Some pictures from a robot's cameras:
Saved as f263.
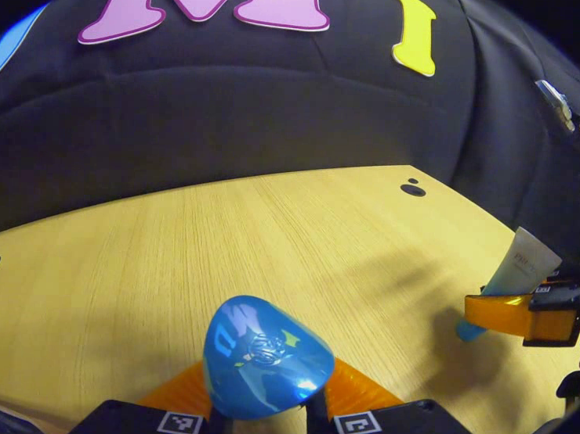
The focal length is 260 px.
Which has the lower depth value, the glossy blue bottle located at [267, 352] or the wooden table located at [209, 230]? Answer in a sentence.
The nearer one is the glossy blue bottle.
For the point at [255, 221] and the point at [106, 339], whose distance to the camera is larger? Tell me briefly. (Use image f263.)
The point at [255, 221].
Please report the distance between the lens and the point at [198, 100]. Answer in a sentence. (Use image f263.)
The camera is 322 millimeters from the point at [198, 100].
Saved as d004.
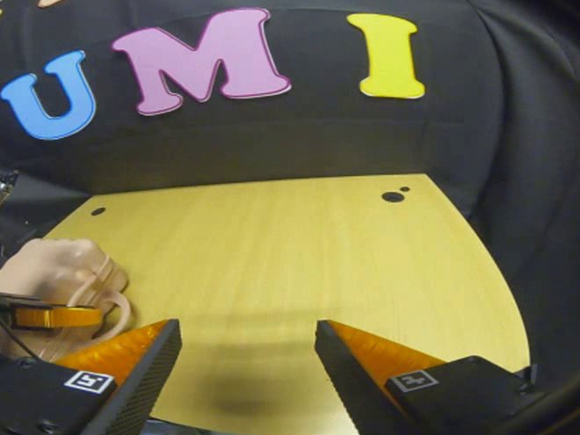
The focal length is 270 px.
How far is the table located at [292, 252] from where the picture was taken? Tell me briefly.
Depth: 486 millimeters.
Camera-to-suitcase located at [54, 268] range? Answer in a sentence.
It's 259 millimeters away.
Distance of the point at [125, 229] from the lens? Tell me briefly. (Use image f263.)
308 millimeters, roughly.
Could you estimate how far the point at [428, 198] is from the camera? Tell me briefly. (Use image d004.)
624 millimeters or so.
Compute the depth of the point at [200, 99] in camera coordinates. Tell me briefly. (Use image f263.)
322 millimeters.
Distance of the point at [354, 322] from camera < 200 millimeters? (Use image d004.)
No
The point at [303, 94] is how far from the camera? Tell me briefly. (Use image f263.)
About 379 millimeters from the camera.
